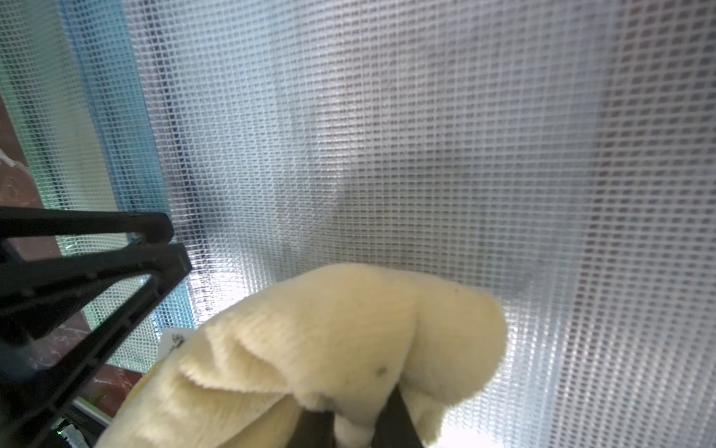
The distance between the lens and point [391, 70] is 94 millimeters.
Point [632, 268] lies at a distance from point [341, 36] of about 128 millimeters.
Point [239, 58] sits 109 millimeters from the camera.
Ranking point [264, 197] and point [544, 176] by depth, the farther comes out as point [264, 197].
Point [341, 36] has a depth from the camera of 96 millimeters.
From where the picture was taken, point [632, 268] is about 89 millimeters away.
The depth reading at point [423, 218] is 105 millimeters.
